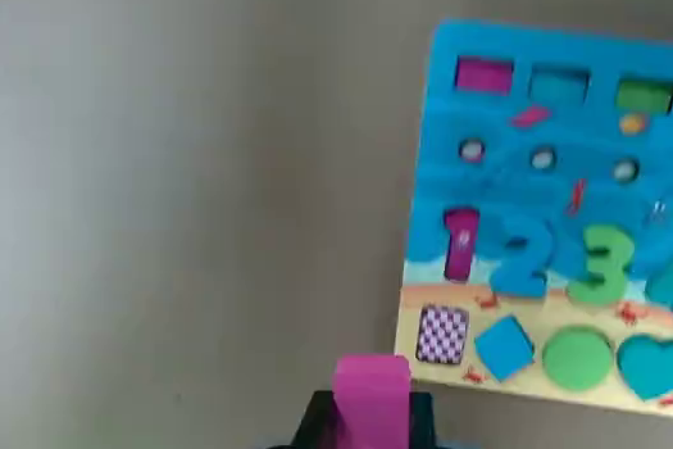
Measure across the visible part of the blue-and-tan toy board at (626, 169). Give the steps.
True span: about 17.4 cm
Edge pixels: (599, 404), (642, 41)
Span in pixels = sqrt((642 - 599)^2 + (404 - 41)^2) = 366 px
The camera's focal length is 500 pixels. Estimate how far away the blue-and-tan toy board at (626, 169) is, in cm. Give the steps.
Distance = focal length * true span / span in pixels = 500 * 17.4 / 366 = 23.8 cm
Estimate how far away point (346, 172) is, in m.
0.237
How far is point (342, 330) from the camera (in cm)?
26.5
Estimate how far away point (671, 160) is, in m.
0.217
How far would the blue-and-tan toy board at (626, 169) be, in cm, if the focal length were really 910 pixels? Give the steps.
Distance = focal length * true span / span in pixels = 910 * 17.4 / 366 = 43.3 cm
